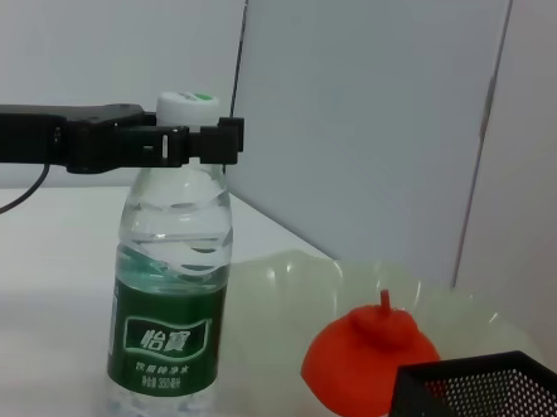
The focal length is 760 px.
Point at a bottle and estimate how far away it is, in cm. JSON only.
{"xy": [173, 253], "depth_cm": 39.8}
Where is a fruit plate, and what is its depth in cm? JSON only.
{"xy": [285, 295], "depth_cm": 55.8}
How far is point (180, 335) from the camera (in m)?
0.403
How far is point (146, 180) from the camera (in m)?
0.413
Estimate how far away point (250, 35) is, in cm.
90.2
